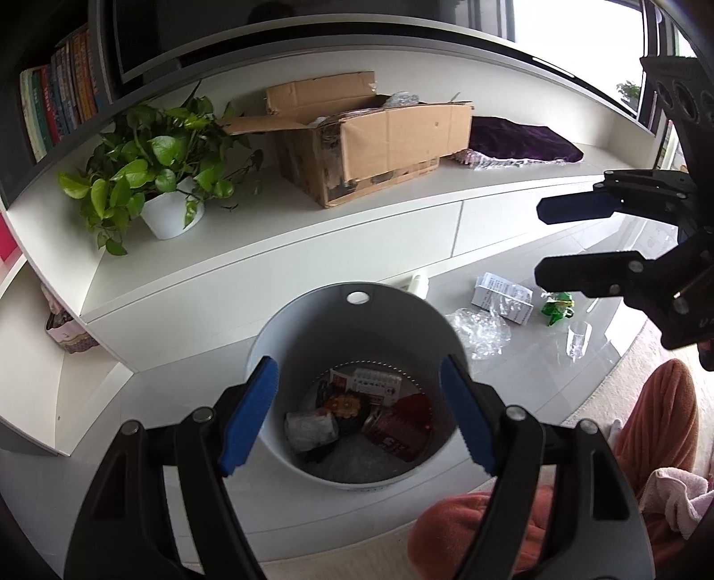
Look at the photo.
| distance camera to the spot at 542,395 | 456 mm |
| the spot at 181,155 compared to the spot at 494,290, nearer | The spot at 181,155 |
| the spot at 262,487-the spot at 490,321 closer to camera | The spot at 262,487 |
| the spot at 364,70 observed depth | 543 mm |
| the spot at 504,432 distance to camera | 68 mm |
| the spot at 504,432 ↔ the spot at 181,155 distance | 497 mm |
